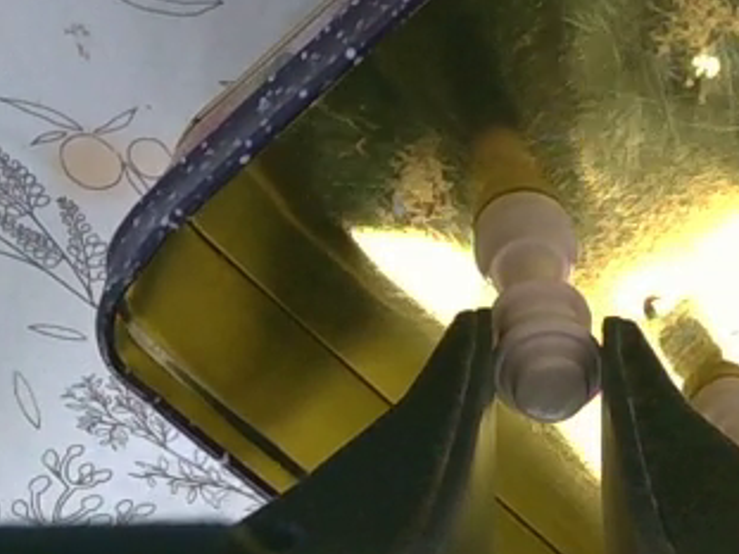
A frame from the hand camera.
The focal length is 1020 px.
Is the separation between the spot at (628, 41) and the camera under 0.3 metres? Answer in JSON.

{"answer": true}

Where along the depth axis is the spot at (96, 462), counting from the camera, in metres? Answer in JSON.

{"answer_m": 0.236}

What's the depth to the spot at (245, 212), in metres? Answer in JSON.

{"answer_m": 0.187}

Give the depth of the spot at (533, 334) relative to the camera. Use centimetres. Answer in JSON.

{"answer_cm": 14.0}

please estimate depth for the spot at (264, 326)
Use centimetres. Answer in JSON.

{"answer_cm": 17.6}

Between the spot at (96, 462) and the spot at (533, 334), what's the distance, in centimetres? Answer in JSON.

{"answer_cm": 12.8}

